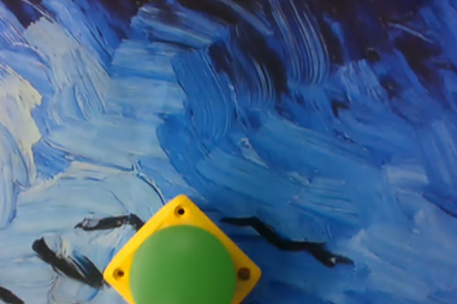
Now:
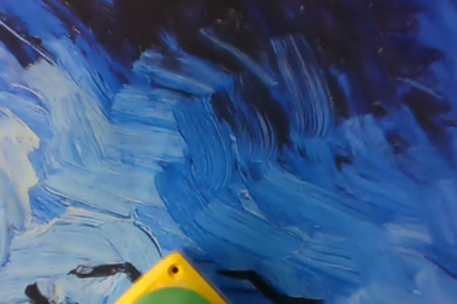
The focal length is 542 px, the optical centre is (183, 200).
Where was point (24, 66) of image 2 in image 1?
[25, 25]
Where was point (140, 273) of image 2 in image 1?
[144, 222]
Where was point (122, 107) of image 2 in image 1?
[121, 62]
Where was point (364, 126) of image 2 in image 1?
[359, 72]
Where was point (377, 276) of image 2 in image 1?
[377, 218]
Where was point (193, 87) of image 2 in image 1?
[190, 39]
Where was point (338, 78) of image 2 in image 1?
[332, 26]
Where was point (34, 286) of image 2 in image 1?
[41, 241]
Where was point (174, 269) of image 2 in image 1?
[181, 211]
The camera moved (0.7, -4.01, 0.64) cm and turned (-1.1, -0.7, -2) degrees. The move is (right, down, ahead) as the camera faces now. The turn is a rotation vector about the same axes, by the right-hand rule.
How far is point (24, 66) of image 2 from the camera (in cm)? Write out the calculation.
Same point in image 1: (25, 25)
Lens distortion: small
Without the rotation = (25, 25) rotated by (1.1, 0.7, 2) degrees = (38, 9)
Parallax in y = 9 − 66 = -57 px
Pixels from centre = 9 − 200 = -191 px
Depth = (focal length × move down − pixels from centre × move ahead) ÷ parallax = (542 × (-4.01) − (-191) × 0.64) ÷ (-57) = (-2173.42 − (-122.24)) ÷ (-57) = -2051.18 ÷ (-57) = 36.0 cm
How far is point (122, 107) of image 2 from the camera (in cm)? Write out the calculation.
Same point in image 1: (121, 62)
Lens distortion: small
Without the rotation = (121, 62) rotated by (1.1, 0.7, 2) degrees = (132, 49)
Parallax in y = 49 − 107 = -58 px
Pixels from centre = 49 − 200 = -151 px
Depth = (focal length × move down − pixels from centre × move ahead) ÷ parallax = (542 × (-4.01) − (-151) × 0.64) ÷ (-58) = (-2173.42 − (-96.64)) ÷ (-58) = -2076.78 ÷ (-58) = 35.8 cm
